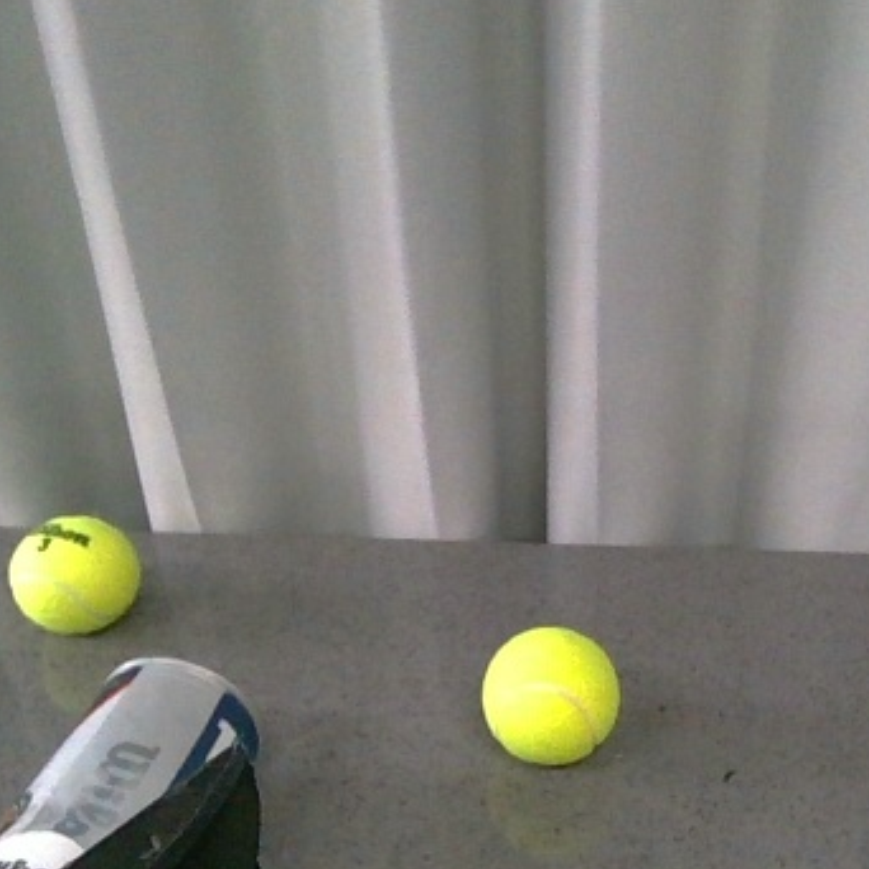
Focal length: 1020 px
What side-to-side motion aligns the claw with the can at pixel [166, 715]? Roughly is fine. 18 centimeters left.
Along the approach direction, how far is the can at pixel [166, 715] past the fingertips? Roughly is fine. ~25 centimeters.
